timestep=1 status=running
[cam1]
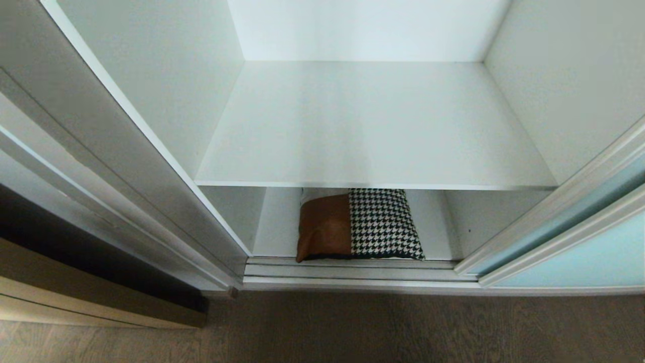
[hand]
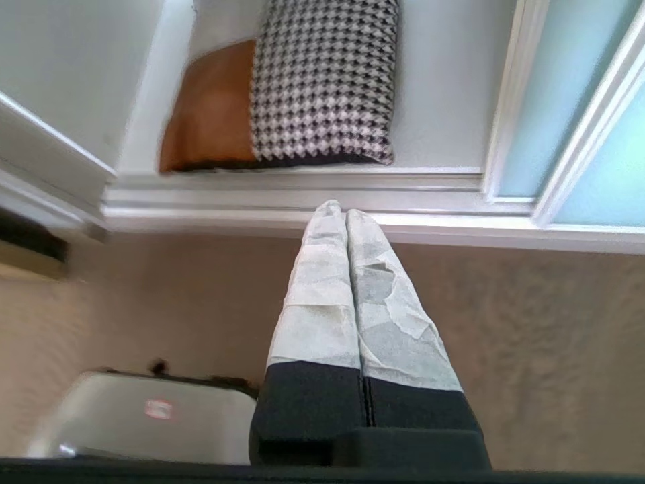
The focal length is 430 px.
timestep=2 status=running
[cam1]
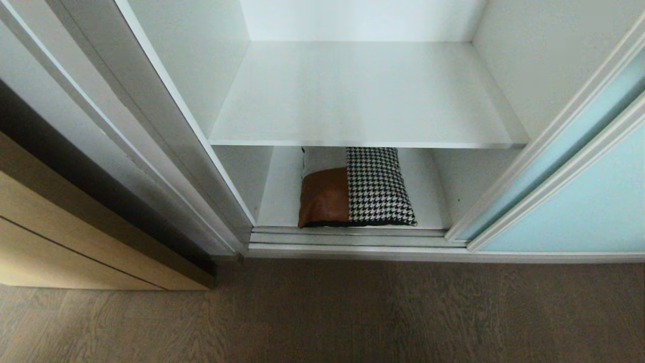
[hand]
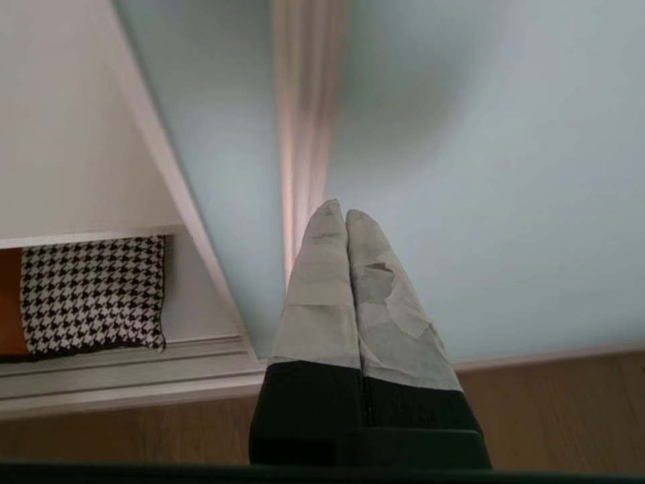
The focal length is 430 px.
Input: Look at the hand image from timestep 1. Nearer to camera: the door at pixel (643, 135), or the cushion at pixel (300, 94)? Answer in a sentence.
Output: The nearer one is the door.
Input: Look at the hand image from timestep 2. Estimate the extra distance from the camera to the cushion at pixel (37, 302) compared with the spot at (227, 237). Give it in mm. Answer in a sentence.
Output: It's 360 mm farther away.
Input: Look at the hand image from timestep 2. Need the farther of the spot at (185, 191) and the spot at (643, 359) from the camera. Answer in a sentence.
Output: That would be the spot at (643, 359).
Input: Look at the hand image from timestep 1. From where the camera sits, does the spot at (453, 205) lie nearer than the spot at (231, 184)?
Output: Yes.
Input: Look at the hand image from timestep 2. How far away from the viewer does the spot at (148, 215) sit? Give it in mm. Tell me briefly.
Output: About 413 mm from the camera.
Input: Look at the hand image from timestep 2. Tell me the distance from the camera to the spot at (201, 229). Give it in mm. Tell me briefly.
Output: Close to 310 mm.
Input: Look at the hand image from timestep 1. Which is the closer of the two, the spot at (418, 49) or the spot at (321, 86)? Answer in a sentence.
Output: It's the spot at (321, 86).
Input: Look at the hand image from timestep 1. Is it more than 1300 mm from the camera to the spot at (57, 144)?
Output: No.
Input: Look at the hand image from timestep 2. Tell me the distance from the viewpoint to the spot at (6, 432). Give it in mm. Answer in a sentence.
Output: The camera is 784 mm from the spot at (6, 432).
